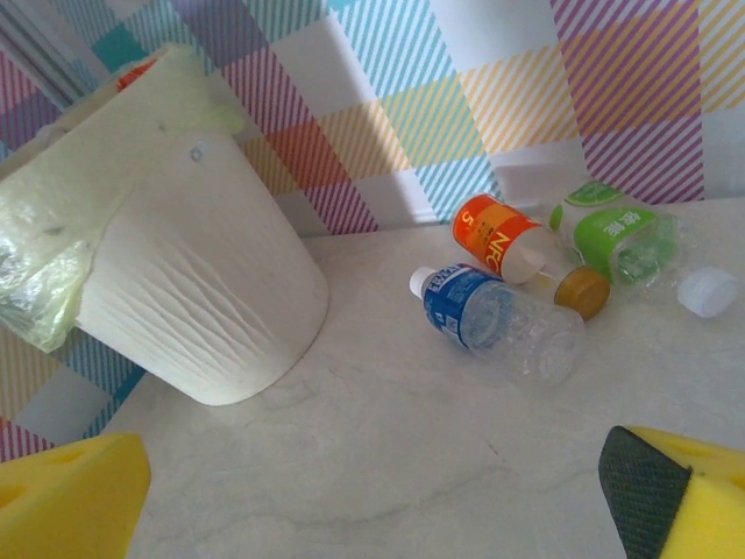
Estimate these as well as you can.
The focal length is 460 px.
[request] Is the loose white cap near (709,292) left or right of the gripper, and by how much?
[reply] right 22.1 cm
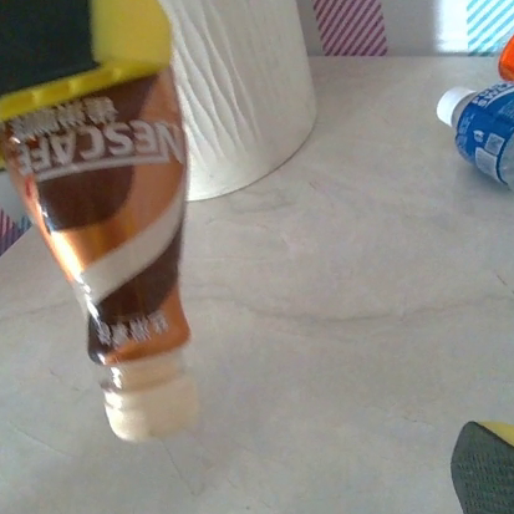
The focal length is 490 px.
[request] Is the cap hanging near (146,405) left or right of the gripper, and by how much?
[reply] left 2.1 cm
